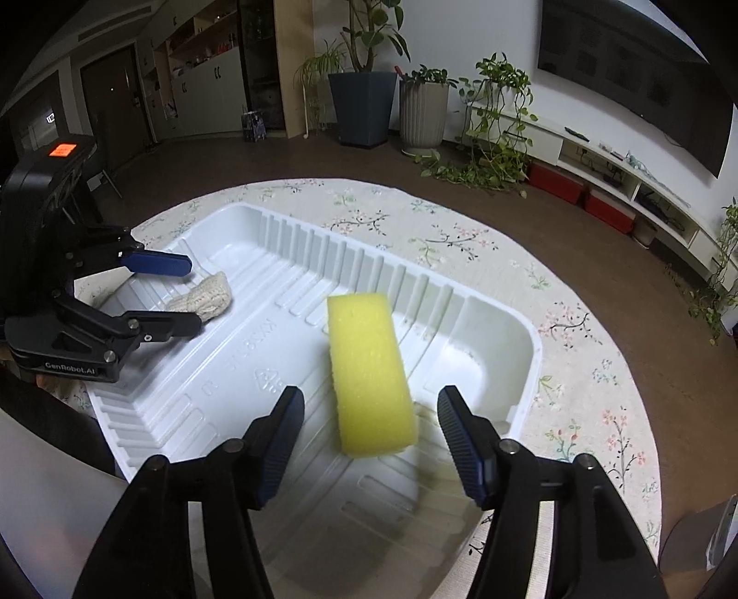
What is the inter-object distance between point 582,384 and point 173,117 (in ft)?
14.367

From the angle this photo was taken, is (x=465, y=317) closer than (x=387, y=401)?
No

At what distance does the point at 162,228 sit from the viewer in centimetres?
27.2

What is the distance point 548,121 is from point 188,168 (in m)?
2.588

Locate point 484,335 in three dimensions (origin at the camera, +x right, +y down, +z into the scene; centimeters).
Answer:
(6.9, 2.0, 15.7)

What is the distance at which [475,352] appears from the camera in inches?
6.40

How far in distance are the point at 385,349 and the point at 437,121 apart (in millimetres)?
1669

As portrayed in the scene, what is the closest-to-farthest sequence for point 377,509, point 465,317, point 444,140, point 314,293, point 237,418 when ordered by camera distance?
point 377,509, point 237,418, point 465,317, point 314,293, point 444,140

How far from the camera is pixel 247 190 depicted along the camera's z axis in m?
0.312

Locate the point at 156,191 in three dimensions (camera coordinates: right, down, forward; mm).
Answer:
(-1621, -868, 1613)

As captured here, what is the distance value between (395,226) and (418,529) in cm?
23.3

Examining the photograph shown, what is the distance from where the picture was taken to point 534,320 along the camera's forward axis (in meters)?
0.180

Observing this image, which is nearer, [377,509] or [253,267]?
[377,509]

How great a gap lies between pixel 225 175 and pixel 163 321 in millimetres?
1842

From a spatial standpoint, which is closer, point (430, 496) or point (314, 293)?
point (430, 496)

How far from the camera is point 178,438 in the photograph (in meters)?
0.124

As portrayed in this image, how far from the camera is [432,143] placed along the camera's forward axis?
1.461 m

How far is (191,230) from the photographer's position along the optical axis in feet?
0.690

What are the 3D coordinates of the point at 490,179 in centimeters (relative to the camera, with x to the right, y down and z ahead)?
(61.8, -62.4, 126.6)

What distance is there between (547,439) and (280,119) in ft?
8.254

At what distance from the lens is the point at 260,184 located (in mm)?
321

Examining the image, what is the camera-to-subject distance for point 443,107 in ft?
4.225

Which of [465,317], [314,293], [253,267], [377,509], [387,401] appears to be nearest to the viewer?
[387,401]
